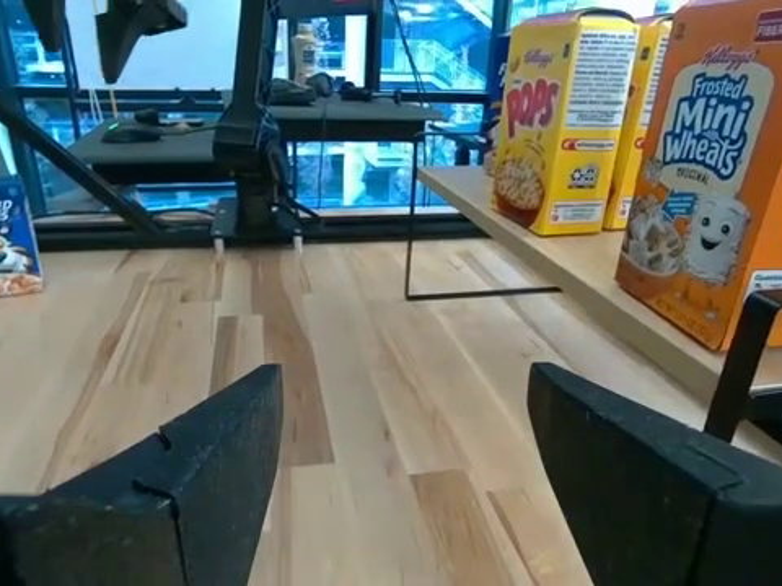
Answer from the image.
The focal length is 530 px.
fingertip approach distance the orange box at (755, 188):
3.3 inches
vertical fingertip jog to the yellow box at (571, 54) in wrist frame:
Up: 3.0 inches
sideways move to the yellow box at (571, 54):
Right: 4.0 inches
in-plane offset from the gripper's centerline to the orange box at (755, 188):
Right: 4.8 inches; up: 1.0 inches
